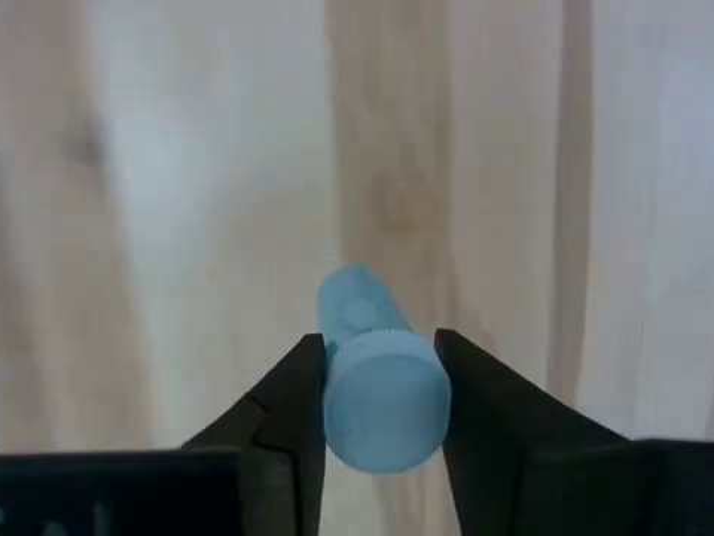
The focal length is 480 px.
In camera coordinates, the pale-blue bottle at (378,389) has a depth of 3.4 inches.
In camera coordinates, the surface at (30,438) has a depth of 8.1 inches.
In camera coordinates, the surface at (255,34) has a depth of 7.1 inches.
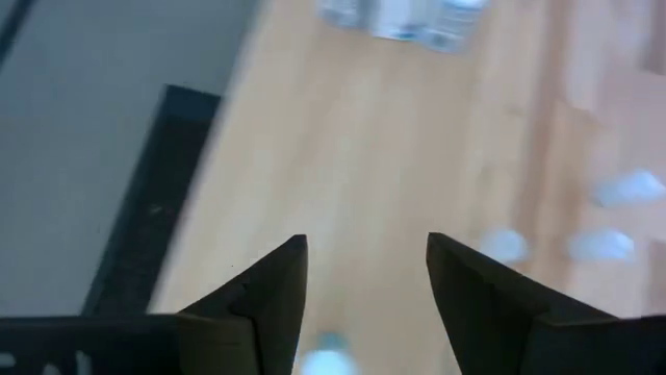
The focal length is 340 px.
In camera coordinates, the bottle at (325,360) has a depth of 7.1 inches.
In camera coordinates, the surface at (52,76) has a depth of 50.9 inches.
In camera coordinates, the surface at (110,142) has a depth of 48.5 inches.
